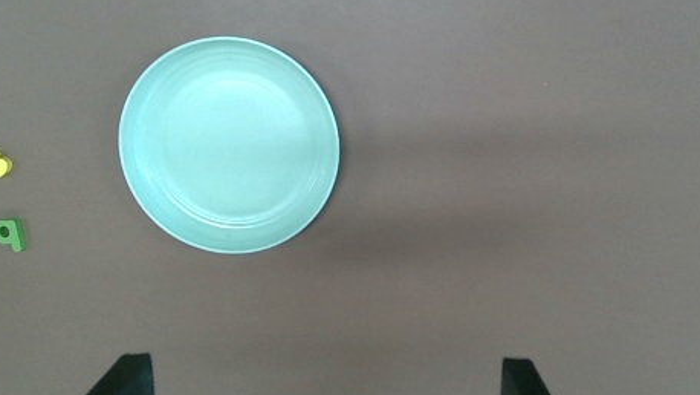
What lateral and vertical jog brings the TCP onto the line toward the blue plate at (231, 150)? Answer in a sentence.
Shift 11.7 centimeters to the left and 2.0 centimeters up.
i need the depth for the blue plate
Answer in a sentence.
It's 55.3 centimeters away.
